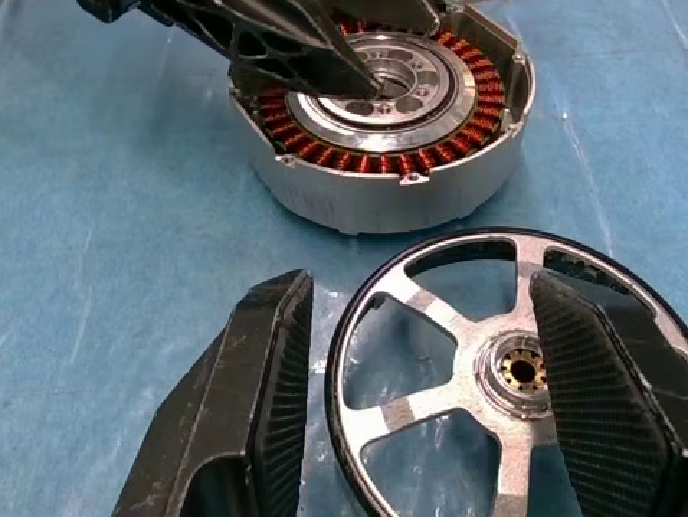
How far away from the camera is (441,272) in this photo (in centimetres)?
16.2

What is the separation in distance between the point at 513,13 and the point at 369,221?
14.4 centimetres

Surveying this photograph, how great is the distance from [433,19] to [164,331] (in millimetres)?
118

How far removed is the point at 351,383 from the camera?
14.4cm

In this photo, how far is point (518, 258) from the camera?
140 millimetres

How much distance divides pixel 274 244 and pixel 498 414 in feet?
0.273

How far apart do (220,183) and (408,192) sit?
6.5 centimetres

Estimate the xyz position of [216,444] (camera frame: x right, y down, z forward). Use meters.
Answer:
(-0.014, 0.020, 0.062)

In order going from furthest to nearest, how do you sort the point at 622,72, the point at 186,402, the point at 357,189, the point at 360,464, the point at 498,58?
the point at 622,72 > the point at 498,58 > the point at 357,189 > the point at 360,464 > the point at 186,402

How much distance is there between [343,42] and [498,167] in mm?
56

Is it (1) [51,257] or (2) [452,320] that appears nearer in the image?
(2) [452,320]

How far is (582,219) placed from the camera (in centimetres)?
17.8

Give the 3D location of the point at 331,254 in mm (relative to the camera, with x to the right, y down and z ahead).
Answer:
(-3, -1, 168)

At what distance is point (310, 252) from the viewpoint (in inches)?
6.59

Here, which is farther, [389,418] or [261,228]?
[261,228]

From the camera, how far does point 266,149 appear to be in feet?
0.514

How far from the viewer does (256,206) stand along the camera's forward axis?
0.584ft

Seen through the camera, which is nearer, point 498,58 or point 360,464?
point 360,464

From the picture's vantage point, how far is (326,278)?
0.162 m

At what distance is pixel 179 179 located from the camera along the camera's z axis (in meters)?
0.185

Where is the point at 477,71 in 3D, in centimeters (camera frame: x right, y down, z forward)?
(4.4, -6.2, 18.3)

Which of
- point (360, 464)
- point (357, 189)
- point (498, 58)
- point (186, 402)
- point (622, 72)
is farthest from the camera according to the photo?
point (622, 72)

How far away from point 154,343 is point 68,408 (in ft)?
0.082
